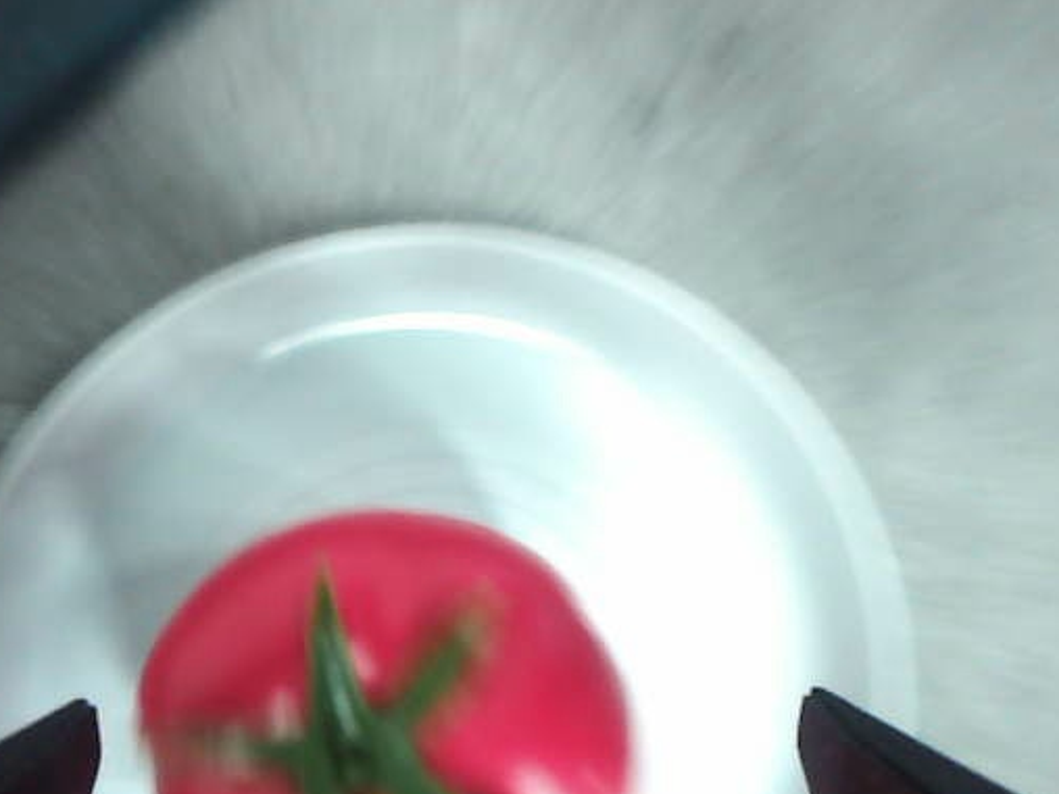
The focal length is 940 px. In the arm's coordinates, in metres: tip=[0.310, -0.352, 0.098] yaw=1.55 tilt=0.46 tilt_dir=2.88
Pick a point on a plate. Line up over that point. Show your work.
Plate: pixel (709, 449)
Going straight down, the gripper lands at: (447, 704)
Gap right in the picture ~ 0.060 m
Gap up in the picture ~ 0.045 m
Picture right, in the arm's axes = (cos(yaw), sin(yaw)) = (cos(1.55), sin(1.55)) = (0.021, 1.000)
Picture up, in the arm's axes = (-sin(yaw), cos(yaw)) = (-1.000, 0.021)
Move = gap right * picture right + gap up * picture up = 0.060 * (0.021, 1.000) + 0.045 * (-1.000, 0.021) = (-0.044, 0.061) m
Target = tip + move = (0.310, -0.352) + (-0.044, 0.061) = (0.266, -0.291) m
Distance to move = sqrt((-0.044)**2 + 0.061**2) = 0.075 m
Lined up before moving (within 0.02 m)? 0.075 >= 0.02, so no
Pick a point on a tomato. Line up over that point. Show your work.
Tomato: pixel (397, 740)
Going straight down, the gripper lands at: (447, 704)
Gap right in the picture ~ -0.008 m
Gap up in the picture ~ -0.004 m
Picture right, in the arm's axes = (cos(yaw), sin(yaw)) = (cos(1.55), sin(1.55)) = (0.021, 1.000)
Picture up, in the arm's axes = (-sin(yaw), cos(yaw)) = (-1.000, 0.021)
Move = gap right * picture right + gap up * picture up = -0.008 * (0.021, 1.000) + (-0.004) * (-1.000, 0.021) = (0.004, -0.008) m
Target = tip + move = (0.310, -0.352) + (0.004, -0.008) = (0.314, -0.360) m
Distance to move = sqrt(0.004**2 + (-0.008)**2) = 0.009 m
Lined up before moving (within 0.02 m)? 0.009 < 0.02, so yes
